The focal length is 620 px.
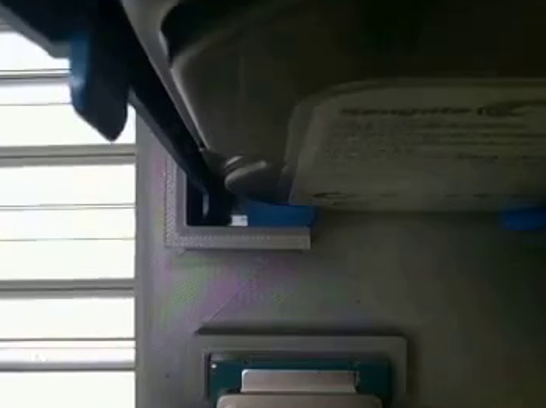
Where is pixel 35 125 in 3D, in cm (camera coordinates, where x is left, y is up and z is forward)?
(7.1, 2.3, 18.4)

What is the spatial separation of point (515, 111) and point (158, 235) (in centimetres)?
12.5

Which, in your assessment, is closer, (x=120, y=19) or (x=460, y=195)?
(x=120, y=19)

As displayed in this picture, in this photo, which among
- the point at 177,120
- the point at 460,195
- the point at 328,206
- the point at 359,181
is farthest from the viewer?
the point at 328,206

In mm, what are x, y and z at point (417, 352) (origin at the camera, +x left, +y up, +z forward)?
(-41, -42, 173)

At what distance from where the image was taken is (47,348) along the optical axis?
0.591ft

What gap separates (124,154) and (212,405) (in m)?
0.077

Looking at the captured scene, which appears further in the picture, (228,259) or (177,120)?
(228,259)

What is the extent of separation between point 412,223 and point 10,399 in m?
0.131

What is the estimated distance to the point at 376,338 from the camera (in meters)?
0.163

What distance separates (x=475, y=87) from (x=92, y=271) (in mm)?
147

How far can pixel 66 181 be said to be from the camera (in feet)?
0.598

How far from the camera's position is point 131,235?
0.594 ft

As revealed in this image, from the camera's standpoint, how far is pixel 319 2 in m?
0.040

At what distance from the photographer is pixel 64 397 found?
0.586ft

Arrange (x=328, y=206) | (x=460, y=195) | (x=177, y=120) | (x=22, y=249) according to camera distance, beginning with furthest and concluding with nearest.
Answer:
(x=22, y=249)
(x=328, y=206)
(x=460, y=195)
(x=177, y=120)

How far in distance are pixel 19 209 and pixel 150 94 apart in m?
0.135

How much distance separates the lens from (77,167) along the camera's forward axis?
183 millimetres

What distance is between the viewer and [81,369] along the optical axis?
0.588 ft

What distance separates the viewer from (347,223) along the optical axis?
17.5 cm

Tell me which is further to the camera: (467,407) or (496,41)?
(467,407)

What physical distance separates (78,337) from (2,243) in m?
0.037

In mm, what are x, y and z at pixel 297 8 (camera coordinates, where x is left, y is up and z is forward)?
(-2, 13, 41)
